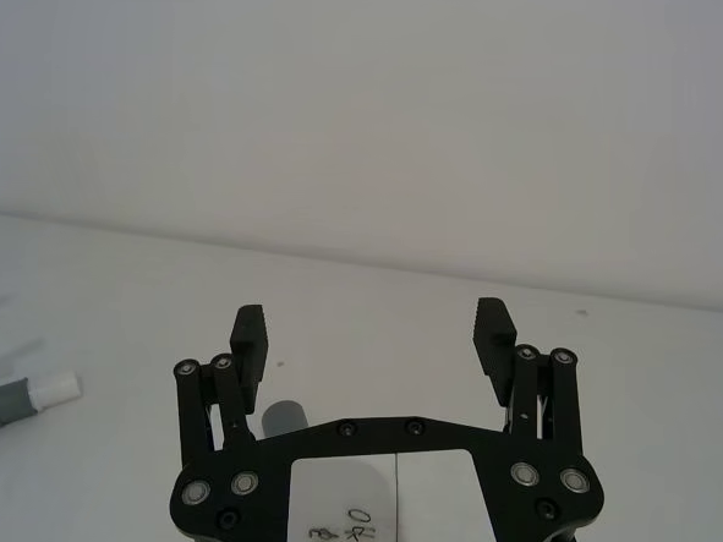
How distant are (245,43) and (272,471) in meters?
0.400

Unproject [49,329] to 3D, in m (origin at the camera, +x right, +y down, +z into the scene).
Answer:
(-0.250, 0.047, 0.377)

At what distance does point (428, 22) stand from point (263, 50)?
0.144 metres

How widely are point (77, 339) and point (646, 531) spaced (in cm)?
41.0

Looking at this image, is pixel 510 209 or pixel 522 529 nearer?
pixel 522 529

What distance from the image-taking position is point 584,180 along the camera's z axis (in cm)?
42.4

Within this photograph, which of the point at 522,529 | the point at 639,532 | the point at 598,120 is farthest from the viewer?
the point at 598,120

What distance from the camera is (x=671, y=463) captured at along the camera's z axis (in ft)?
1.043

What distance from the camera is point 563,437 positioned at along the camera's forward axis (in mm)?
128

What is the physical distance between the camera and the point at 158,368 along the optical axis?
1.154ft

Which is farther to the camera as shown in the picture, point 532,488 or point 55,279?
point 55,279

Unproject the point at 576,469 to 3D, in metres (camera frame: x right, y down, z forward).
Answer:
(0.049, 0.045, 0.109)

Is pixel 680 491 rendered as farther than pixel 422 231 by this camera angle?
No

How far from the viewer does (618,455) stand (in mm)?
319

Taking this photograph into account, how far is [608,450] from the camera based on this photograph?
321 mm

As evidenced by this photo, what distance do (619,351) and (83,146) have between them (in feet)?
1.820

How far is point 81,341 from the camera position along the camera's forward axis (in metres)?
0.369

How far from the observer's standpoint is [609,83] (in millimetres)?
377

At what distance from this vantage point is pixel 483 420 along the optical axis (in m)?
0.336

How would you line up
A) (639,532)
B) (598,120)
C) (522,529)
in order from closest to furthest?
1. (522,529)
2. (639,532)
3. (598,120)

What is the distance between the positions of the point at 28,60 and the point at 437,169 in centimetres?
40.7

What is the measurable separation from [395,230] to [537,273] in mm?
147

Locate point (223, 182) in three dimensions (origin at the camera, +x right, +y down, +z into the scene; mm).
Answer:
(-144, -92, 496)
